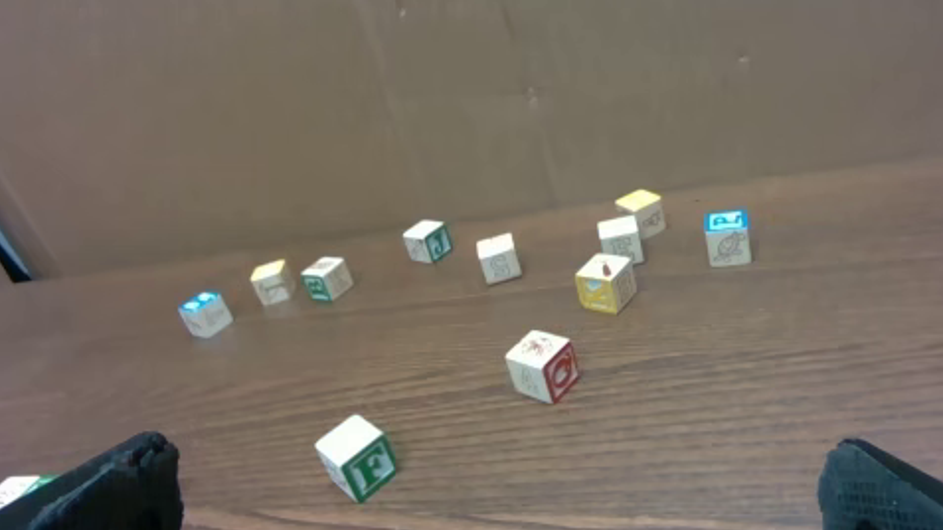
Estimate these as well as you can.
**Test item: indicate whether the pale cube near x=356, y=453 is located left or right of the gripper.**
Left.

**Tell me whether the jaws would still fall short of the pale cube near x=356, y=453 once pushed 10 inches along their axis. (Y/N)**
N.

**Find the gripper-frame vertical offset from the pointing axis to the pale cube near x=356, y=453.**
Down: 7.1 inches.

